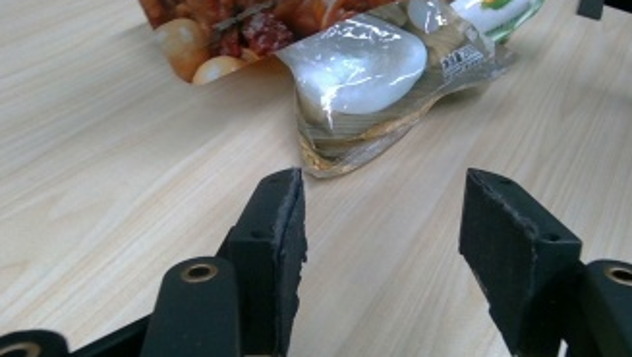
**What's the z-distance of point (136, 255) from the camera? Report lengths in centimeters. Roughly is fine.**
19 cm.

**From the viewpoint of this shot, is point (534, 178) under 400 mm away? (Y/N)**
Y.

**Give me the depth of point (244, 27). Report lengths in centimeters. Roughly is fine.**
19 cm.

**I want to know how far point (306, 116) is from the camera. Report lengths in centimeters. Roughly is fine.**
22 cm.

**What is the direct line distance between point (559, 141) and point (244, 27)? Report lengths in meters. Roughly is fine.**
0.20 m.

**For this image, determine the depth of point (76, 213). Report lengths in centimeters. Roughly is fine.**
21 cm.

